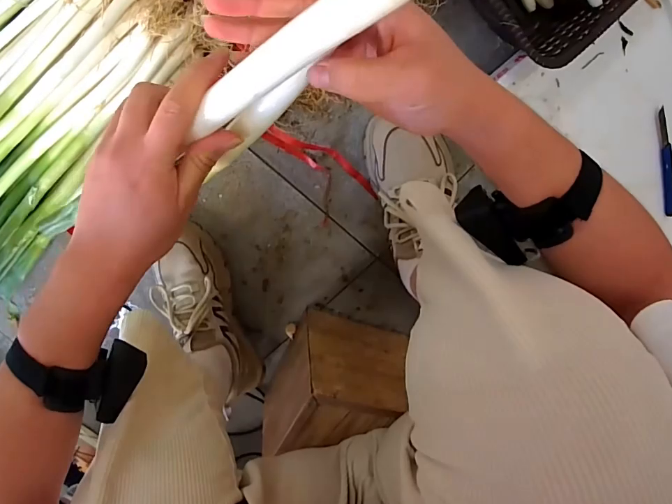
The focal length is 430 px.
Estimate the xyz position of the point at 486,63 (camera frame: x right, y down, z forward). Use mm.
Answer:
(196, -237, 489)

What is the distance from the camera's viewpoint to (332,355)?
1.916ft

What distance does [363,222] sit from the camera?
0.600 m

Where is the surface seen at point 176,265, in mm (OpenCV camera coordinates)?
(-217, 20, 560)

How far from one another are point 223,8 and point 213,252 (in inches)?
16.63

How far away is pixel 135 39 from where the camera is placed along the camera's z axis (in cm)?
39.4

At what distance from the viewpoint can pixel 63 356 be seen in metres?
0.248

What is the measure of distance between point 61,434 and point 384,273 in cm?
48.5

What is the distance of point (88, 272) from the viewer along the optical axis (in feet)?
0.807

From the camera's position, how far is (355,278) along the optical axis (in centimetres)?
64.1

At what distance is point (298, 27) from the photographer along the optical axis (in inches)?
7.28

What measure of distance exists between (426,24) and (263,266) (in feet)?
1.537

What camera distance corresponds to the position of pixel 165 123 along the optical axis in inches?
9.05

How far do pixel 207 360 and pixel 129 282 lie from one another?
0.254 meters

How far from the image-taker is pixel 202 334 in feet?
1.744

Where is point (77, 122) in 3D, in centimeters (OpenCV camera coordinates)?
(-31.8, -15.7, 44.5)
